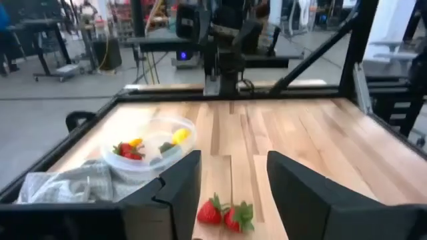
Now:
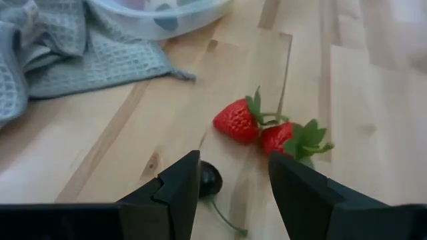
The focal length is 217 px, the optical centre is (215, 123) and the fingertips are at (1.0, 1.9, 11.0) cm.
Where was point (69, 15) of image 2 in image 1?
[102, 177]
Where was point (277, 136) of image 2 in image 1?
[229, 215]
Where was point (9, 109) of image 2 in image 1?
out of view
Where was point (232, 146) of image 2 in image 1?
[210, 229]
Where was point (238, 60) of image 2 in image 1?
[202, 178]
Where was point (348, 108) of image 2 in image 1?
[269, 189]
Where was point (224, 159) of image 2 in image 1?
[207, 237]
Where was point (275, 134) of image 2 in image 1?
[229, 214]
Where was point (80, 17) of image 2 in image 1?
[108, 177]
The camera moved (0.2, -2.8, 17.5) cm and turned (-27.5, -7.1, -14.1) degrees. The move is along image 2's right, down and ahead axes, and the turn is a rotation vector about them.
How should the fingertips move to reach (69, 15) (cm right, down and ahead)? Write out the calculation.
Same point in image 1: (102, 177)
Lens distortion: small
Without the rotation = (102, 177) rotated by (27.5, 7.1, 14.1) degrees = (135, 46)
Parallax in x = 135 − 69 = 66 px
Pixels from centre = 135 − 215 = -80 px
Depth = (focal length × move right − pixels from centre × move ahead) / parallax = (217 × 0.2 − (-80) × 17.5) / 66 = (43.4 − (-1400)) / 66 = 1443.4 / 66 = 21.9 cm
Right of the camera ≈ -15.0 cm
Down from the camera ≈ -11.2 cm
Offset = (right, down, depth) − fingertips = (-15.0, -11.2, 21.9) − (1.0, 1.9, 11.0) = (-16.0, -13.1, 10.9) cm
Between the fingers? no
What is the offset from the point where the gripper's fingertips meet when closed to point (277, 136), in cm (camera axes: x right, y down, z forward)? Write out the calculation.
Same point in image 1: (229, 215)
Lens distortion: small
Without the rotation = (229, 215) rotated by (27.5, 7.1, 14.1) degrees = (245, 111)
Parallax in x = 245 − 277 = -32 px
Pixels from centre = 245 − 215 = 30 px
Depth = (focal length × move right − pixels from centre × move ahead) / parallax = (217 × 0.2 − 30 × 17.5) / (-32) = (43.4 − 525) / (-32) = -481.6 / (-32) = 15.1 cm
Right of the camera = (x − centre x) × depth / focal length = (277 − 215) × 15.1 / 217 = 4.3 cm
Down from the camera = (y − centre y) × depth / focal length = (136 − 123) × 15.1 / 217 = 0.9 cm
Offset = (right, down, depth) − fingertips = (4.3, 0.9, 15.1) − (1.0, 1.9, 11.0) = (3.3, -1.0, 4.1) cm
Between the fingers? no
